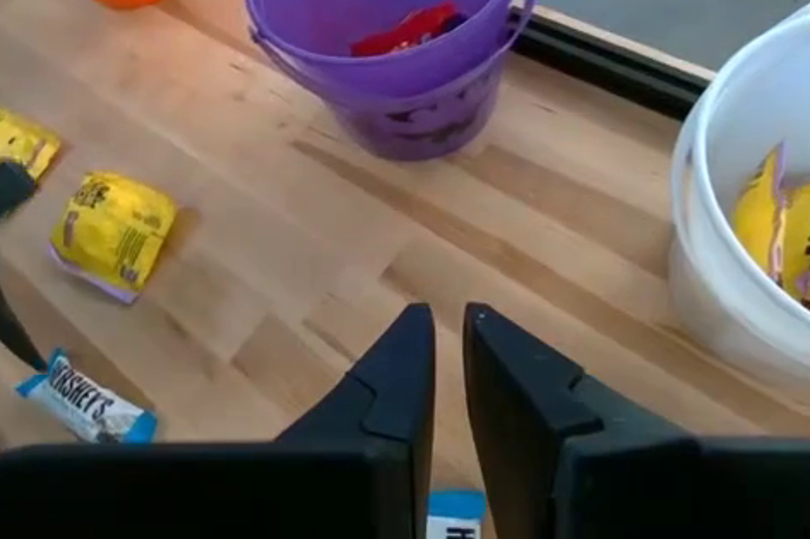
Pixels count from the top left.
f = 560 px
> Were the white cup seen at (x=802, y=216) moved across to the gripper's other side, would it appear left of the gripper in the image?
yes
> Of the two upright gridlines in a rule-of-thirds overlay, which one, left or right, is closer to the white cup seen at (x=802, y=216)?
right
